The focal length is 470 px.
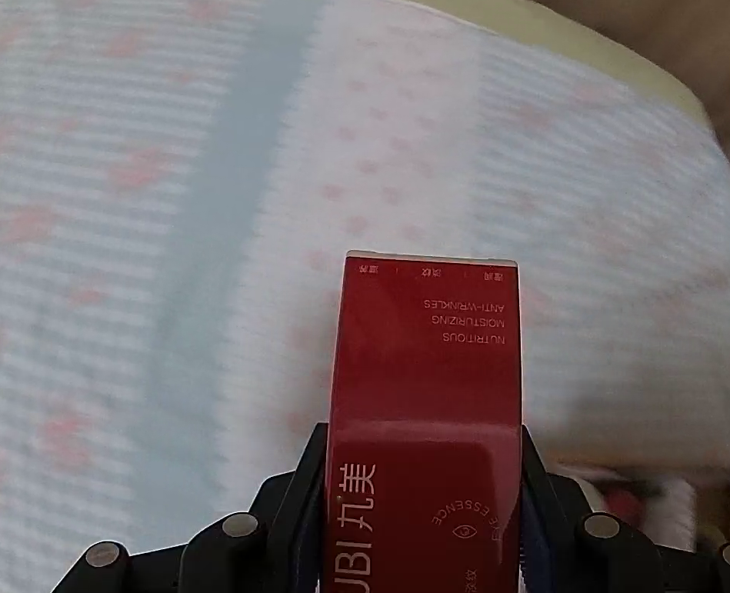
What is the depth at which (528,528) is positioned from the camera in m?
0.081

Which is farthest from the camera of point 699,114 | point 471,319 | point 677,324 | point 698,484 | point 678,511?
point 699,114

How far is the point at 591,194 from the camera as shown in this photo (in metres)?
0.411

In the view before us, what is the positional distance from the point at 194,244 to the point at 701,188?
1.798 ft

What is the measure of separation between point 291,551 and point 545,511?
47mm

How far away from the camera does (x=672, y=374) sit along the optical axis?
0.366 m

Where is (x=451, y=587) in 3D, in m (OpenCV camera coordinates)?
(0.016, 0.058, 0.080)

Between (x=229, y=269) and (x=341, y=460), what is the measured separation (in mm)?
265

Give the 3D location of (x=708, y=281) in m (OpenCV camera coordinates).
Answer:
(0.366, -0.022, 0.409)

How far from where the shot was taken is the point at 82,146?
33.5 centimetres

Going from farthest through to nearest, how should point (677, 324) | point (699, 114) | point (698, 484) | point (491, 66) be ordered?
point (699, 114)
point (491, 66)
point (677, 324)
point (698, 484)

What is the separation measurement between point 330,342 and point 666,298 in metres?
0.322

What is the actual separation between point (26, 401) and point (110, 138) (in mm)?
217

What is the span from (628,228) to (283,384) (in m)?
0.351

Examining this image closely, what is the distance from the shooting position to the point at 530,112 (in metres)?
0.428

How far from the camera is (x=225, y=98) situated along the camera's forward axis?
371 millimetres

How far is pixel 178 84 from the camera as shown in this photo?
14.46 inches

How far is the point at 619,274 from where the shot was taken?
0.389 m

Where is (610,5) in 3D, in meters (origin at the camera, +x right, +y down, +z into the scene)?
(0.343, -0.440, 0.530)

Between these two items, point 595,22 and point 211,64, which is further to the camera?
point 595,22

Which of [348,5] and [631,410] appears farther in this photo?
[348,5]

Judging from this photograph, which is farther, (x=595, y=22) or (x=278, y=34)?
(x=595, y=22)

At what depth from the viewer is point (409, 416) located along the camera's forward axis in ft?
0.296
